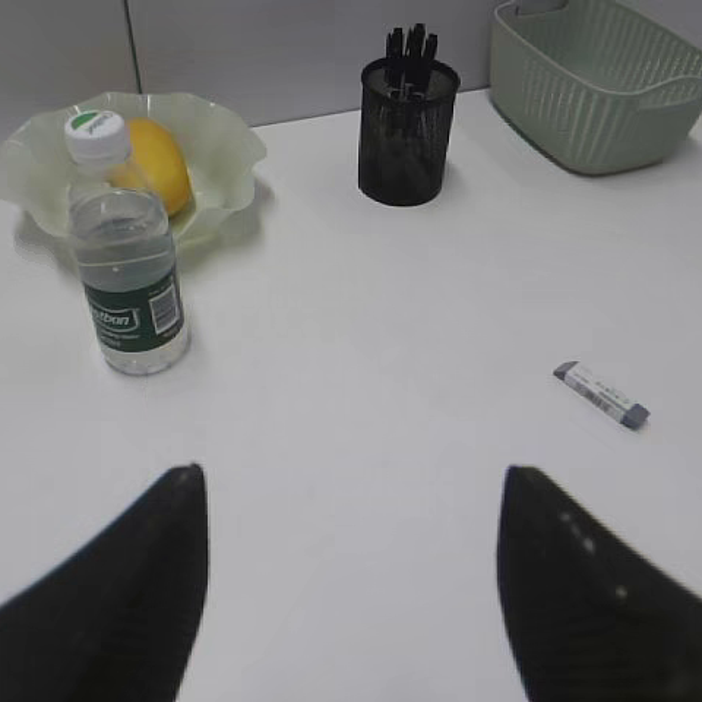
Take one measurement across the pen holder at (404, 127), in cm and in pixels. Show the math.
Physical size ≈ 7.4 cm
Edge pixels: (360, 130), (447, 135)
Size in pixels = √((447 − 360)² + (135 − 130)²) = 87 px
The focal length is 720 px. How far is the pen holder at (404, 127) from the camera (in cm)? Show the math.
Distance = focal length × physical size ÷ size in pixels = 720 × 7.4 ÷ 87 = 61.2 cm
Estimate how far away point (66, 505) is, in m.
0.411
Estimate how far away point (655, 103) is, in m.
0.624
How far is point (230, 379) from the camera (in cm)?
48.3
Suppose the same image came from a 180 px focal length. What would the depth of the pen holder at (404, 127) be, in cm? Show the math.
Distance = focal length × physical size ÷ size in pixels = 180 × 7.4 ÷ 87 = 15.3 cm
